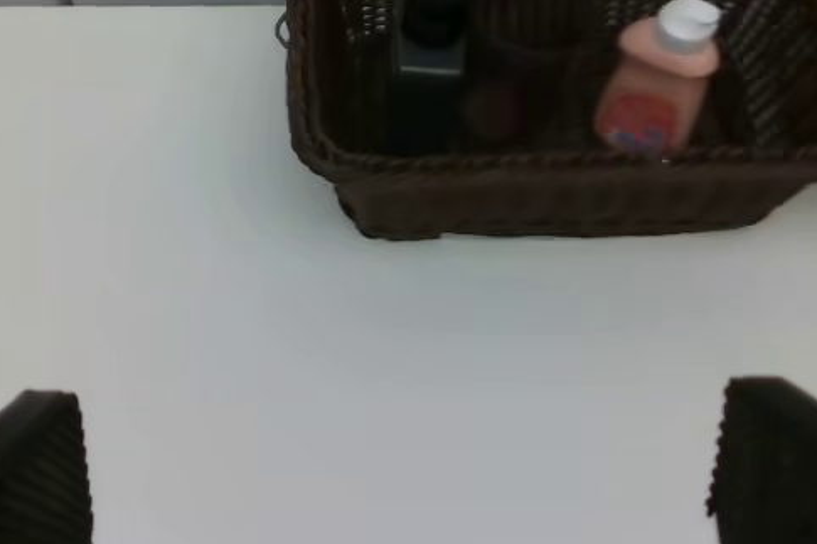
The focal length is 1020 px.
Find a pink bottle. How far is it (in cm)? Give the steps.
Location: (652, 100)
Edges: (621, 62), (705, 89)
Apparent span = √((705 - 621)² + (89 - 62)²) = 88 px
True span ≈ 4.4 cm
Distance = focal length · true span / apparent span = 1020 · 4.4 / 88 = 51.0 cm
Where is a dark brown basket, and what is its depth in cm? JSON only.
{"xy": [782, 125], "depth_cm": 57.1}
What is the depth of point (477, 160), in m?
0.482
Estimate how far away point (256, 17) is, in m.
0.664
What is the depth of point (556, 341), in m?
0.541
